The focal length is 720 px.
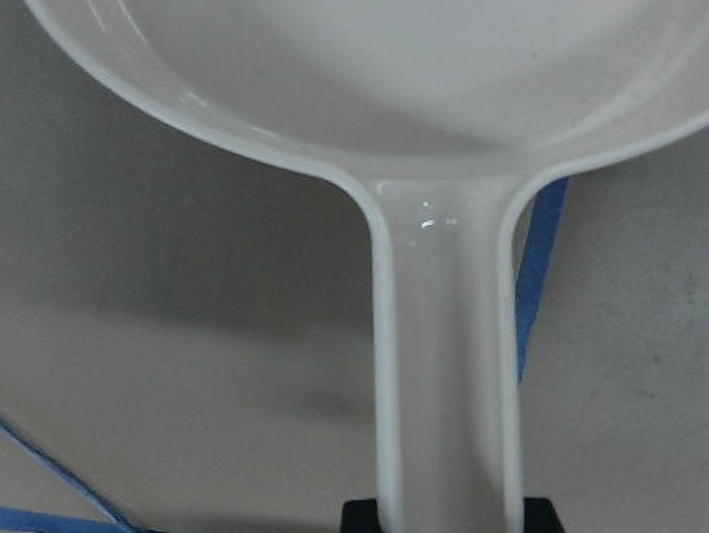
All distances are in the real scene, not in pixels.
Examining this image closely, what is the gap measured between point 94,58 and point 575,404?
7.92 inches

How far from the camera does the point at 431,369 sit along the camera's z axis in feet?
0.498

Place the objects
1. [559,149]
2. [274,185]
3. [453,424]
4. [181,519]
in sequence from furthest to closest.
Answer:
[181,519], [274,185], [559,149], [453,424]

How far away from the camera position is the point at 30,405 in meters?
0.273

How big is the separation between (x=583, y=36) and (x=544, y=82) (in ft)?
0.059

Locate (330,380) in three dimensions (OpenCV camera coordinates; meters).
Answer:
(-0.009, 0.042, 0.269)

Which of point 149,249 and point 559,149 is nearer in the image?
point 559,149

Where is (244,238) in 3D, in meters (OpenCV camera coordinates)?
(-0.039, -0.010, 0.260)

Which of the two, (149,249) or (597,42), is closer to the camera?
(597,42)

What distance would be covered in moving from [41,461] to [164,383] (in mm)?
56

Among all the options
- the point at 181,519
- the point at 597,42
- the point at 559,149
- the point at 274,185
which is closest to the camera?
the point at 559,149

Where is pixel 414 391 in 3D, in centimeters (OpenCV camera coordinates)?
(1.3, 2.6, 15.1)

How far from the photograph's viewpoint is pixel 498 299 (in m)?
0.151

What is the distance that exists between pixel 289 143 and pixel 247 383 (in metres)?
0.106

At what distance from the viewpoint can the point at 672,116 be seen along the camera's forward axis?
6.66 inches

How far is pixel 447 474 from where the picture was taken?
0.481 ft

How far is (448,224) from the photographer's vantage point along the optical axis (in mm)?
158

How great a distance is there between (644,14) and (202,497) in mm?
227

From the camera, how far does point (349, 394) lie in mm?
270

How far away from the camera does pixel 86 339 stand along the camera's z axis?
26.8 cm

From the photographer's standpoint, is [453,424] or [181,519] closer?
[453,424]

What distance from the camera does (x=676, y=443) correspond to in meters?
0.271

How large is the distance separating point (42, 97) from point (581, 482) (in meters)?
0.240
